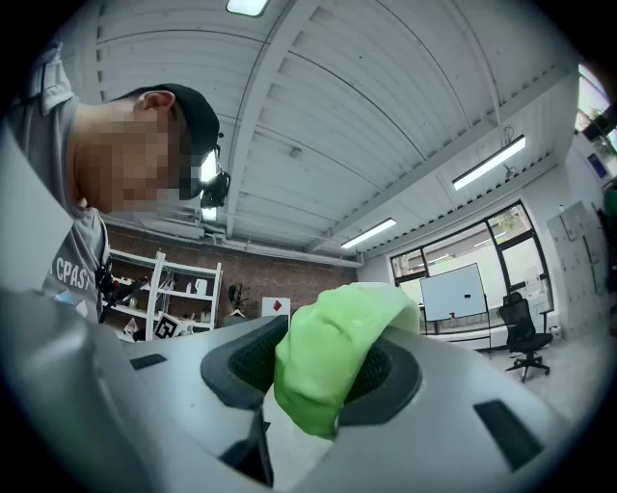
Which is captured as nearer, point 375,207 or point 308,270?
point 375,207

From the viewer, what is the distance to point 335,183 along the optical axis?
190.3cm

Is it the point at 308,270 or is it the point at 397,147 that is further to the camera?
the point at 308,270

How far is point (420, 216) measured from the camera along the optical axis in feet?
8.487

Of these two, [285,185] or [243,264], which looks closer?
[285,185]

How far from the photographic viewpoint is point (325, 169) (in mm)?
1694

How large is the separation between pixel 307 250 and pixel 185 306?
2.964m

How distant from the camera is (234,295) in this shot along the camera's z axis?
2.404 meters

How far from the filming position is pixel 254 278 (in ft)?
9.947

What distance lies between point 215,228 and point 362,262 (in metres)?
3.964

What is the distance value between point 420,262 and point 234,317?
4317mm

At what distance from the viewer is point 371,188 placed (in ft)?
6.442

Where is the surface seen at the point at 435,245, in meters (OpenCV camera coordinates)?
(3.119, -0.051, 2.982)

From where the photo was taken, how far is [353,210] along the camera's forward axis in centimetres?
247.1

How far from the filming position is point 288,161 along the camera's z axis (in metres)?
1.564

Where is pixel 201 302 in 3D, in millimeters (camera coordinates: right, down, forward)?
(-2044, 1051, 2285)

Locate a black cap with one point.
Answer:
(183,101)

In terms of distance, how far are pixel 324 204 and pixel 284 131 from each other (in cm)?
128.9
